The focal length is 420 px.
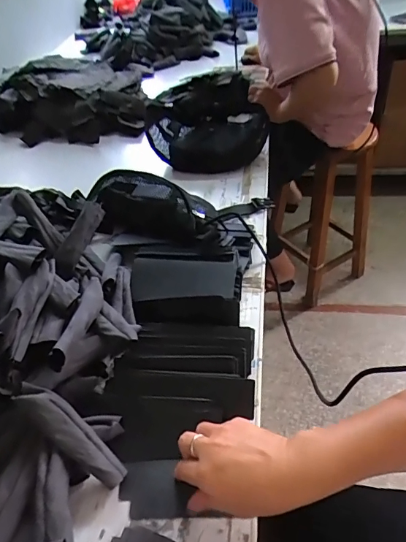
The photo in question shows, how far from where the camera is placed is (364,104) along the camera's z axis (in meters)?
1.101

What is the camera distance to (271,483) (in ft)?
1.204

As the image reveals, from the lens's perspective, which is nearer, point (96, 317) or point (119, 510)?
point (119, 510)

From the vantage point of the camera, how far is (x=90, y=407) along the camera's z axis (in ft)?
1.625

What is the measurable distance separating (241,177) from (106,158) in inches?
14.59

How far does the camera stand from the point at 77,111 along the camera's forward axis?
106.1cm

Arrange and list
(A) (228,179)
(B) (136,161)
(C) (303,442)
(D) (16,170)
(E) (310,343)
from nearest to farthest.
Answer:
(C) (303,442)
(A) (228,179)
(B) (136,161)
(D) (16,170)
(E) (310,343)

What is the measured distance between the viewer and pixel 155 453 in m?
0.474

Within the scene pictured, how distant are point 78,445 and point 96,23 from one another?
1876mm

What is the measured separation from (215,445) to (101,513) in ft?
0.503

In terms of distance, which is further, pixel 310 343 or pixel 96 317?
pixel 310 343

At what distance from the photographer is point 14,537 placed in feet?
1.334

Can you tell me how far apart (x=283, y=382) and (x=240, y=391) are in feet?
3.162

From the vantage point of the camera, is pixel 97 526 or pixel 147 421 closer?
pixel 97 526

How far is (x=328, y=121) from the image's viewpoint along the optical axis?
3.622ft

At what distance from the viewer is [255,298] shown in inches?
25.44

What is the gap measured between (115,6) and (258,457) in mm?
2080

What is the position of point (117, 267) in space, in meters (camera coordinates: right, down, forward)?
(-0.128, -0.005, 0.632)

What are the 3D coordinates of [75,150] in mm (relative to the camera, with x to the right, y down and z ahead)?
(-321, -304, 1066)

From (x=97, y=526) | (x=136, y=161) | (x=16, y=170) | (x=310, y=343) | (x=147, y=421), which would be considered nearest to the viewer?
(x=97, y=526)

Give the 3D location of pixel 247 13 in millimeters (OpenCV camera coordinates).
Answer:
(147, -842, 1386)

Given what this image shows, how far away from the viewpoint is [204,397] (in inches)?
19.54

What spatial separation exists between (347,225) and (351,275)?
245mm
